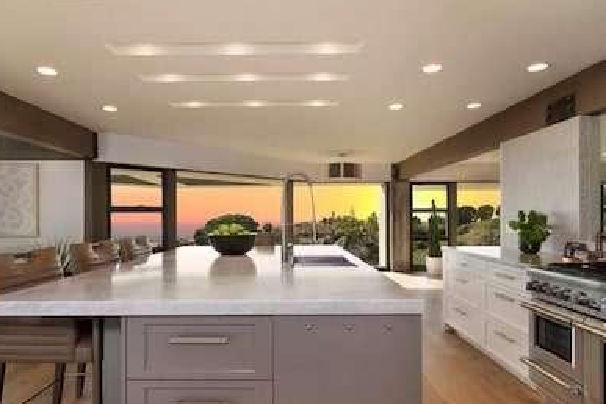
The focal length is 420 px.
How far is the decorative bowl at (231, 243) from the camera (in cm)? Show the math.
Edge pixels: (209, 243), (255, 242)
Physical size ≈ 31.8 cm
Size in pixels = √((255 - 209)² + (243 - 242)²) = 46 px
Distance = focal length · physical size / size in pixels = 420 · 31.8 / 46 = 290.3 cm
